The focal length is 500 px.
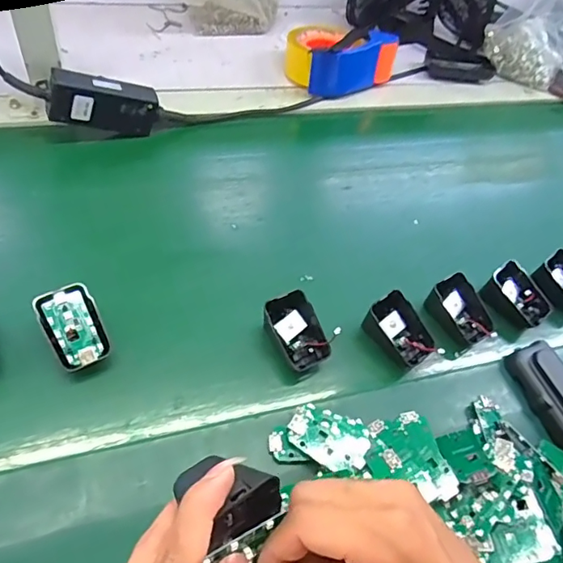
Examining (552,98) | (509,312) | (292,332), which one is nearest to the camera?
(292,332)

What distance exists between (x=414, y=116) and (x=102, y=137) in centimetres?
45.5

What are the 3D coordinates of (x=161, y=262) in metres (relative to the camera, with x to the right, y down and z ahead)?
(-0.133, -0.021, 0.555)

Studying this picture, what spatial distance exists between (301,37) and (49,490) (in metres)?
0.64

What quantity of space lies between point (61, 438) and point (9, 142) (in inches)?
14.49

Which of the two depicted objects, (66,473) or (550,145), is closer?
(66,473)

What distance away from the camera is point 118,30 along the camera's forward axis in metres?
0.73

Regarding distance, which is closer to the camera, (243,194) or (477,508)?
(477,508)

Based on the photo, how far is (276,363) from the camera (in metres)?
0.47

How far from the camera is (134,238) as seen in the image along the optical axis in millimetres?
553

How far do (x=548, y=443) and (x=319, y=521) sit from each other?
32.1cm

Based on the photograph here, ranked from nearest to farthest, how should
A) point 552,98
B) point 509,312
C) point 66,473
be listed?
point 66,473 → point 509,312 → point 552,98

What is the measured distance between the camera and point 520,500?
1.270 ft

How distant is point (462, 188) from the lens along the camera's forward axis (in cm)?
63.0

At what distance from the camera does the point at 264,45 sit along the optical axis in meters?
0.78

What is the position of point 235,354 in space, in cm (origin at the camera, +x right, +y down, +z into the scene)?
(-5.0, 8.0, 54.9)

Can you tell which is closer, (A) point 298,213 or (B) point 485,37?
(A) point 298,213

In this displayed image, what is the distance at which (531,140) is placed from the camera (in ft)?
2.63

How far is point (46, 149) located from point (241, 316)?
1.009ft

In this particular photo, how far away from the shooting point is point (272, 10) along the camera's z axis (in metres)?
0.79

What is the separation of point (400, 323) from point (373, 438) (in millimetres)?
122

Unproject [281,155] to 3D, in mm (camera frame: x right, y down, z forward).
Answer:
(1, -156, 620)

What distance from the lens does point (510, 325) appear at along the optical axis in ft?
1.72
